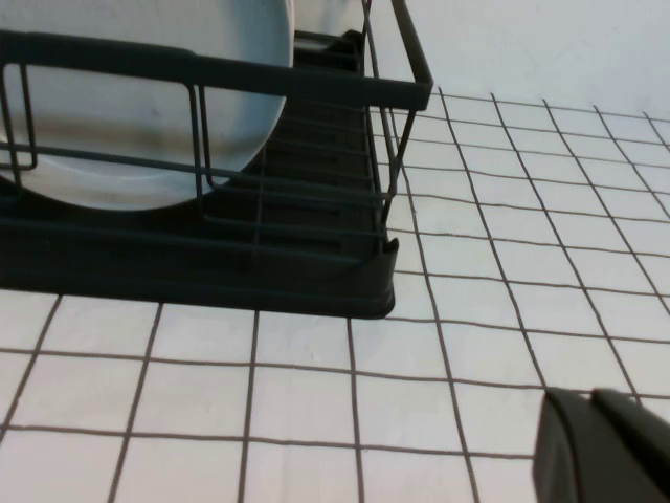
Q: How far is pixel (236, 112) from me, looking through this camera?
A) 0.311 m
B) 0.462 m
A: A)
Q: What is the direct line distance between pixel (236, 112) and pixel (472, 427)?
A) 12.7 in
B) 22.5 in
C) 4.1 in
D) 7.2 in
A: D)
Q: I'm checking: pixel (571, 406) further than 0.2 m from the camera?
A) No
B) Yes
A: A)
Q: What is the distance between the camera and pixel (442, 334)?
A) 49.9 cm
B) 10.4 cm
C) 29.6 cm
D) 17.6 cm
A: C)
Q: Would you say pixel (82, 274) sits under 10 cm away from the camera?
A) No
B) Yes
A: A)
